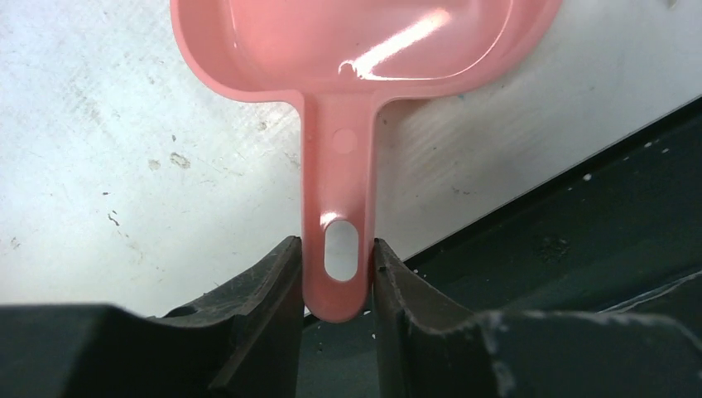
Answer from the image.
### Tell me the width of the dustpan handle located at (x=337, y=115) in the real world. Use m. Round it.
Roughly 0.03 m.

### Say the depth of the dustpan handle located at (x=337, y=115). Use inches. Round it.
Roughly 5 in.

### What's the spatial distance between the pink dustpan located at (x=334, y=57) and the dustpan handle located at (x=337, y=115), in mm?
Roughly 36 mm.

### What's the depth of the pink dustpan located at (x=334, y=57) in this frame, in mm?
Roughly 155 mm.

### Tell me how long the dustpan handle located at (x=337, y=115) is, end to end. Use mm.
Roughly 88 mm.

